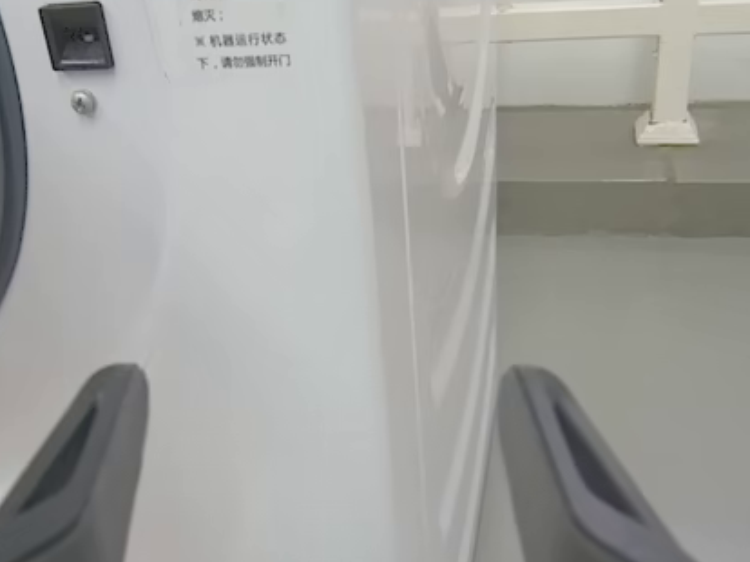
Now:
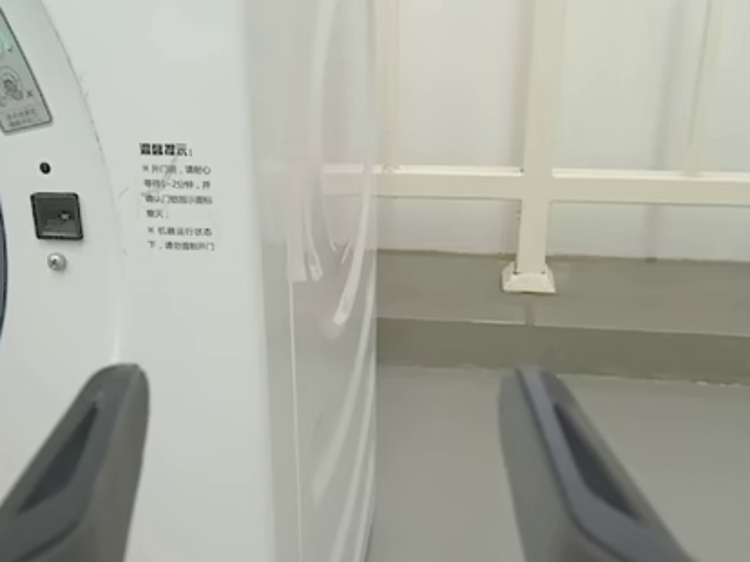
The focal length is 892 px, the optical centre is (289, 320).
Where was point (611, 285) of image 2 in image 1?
out of view
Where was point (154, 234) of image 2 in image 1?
[206, 47]
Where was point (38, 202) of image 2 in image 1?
[51, 18]
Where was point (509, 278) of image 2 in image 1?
[645, 129]
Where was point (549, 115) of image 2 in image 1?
out of view
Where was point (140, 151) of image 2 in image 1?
out of view
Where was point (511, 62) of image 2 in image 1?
out of view
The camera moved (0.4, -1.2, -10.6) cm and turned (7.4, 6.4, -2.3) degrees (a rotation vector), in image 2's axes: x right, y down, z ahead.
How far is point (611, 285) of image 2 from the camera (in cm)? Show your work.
Same point in image 1: out of view, so can't triangulate
Depth by eye ~ 132.9 cm
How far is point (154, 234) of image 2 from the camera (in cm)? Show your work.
Same point in image 1: (206, 47)
Lens distortion: small
With the camera's turn undone = (206, 47) rotated by (-7.4, -6.4, 2.3) degrees = (117, 161)
Shift in y = 161 - 234 = -73 px
Pixels from centre = 161 - 320 = -159 px
Depth = (focal length * move down - pixels from centre * move ahead) / shift = (892 * (-1.2) - (-159) * (-10.6)) / (-73) = (-1070.4 - 1685.4) / (-73) = -2755.8 / (-73) = 37.8 cm
